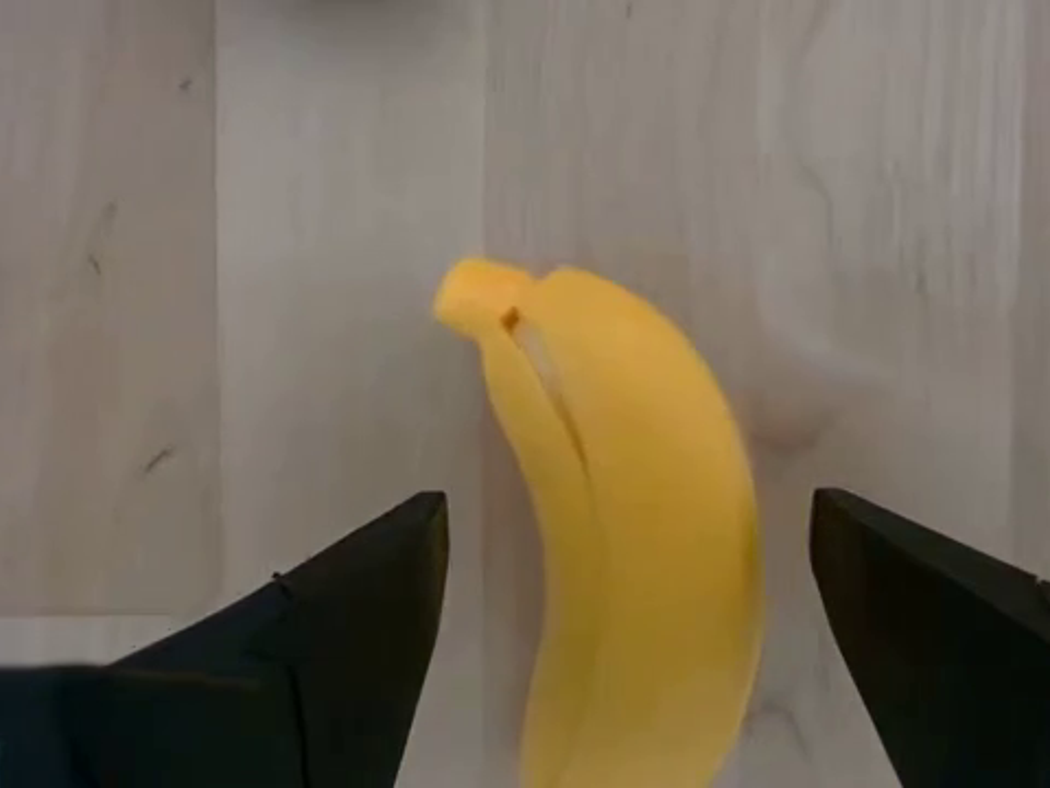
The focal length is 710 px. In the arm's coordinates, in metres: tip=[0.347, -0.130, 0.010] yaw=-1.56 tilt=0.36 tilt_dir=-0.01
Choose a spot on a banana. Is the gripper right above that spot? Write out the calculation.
Banana: pixel (611, 412)
Going straight down, the gripper lands at: (628, 520)
Error right in the image ≈ -0.004 m
Error up in the image ≈ 0.016 m
Image right, in the arm's axes = (cos(yaw), sin(yaw)) = (cos(-1.56), sin(-1.56)) = (0.011, -1.000)
Image up, in the arm's axes = (-sin(yaw), cos(yaw)) = (1.000, 0.011)
Move = error right * image right + error up * image up = -0.004 * (0.011, -1.000) + 0.016 * (1.000, 0.011) = (0.016, 0.004) m
Goal = tip + move = (0.347, -0.130) + (0.016, 0.004) = (0.363, -0.126) m
Length of the move = sqrt(0.016^2 + 0.004^2) = 0.016 m
Lined up (within 0.02 m)? 0.016 < 0.02, so yes
